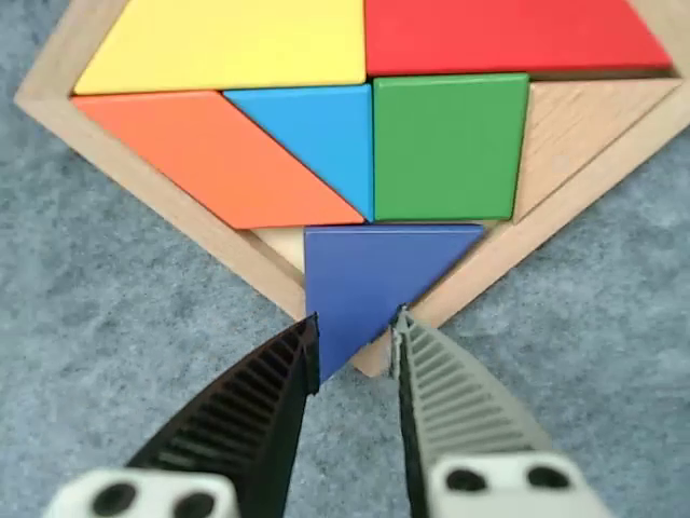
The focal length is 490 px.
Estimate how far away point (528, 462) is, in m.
0.075
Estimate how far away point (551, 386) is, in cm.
15.8
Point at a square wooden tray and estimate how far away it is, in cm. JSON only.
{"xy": [561, 212], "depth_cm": 12.4}
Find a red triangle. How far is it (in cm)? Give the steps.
Position in the image: (507, 32)
Edge pixels: (366, 38), (656, 38)
Size in the image = 656 − 366 = 290 px
Physical size ≈ 6.3 cm
Distance = focal length × physical size / size in the image = 490 × 6.3 / 290 = 10.6 cm
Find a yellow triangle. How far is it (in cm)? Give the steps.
Position in the image: (226, 43)
Edge pixels: (100, 47), (364, 38)
Size in the image = √((364 − 100)² + (47 − 38)²) = 264 px
Physical size ≈ 5.9 cm
Distance = focal length × physical size / size in the image = 490 × 5.9 / 264 = 11.0 cm
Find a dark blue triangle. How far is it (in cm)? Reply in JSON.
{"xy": [372, 274], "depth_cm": 13.2}
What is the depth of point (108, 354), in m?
0.158
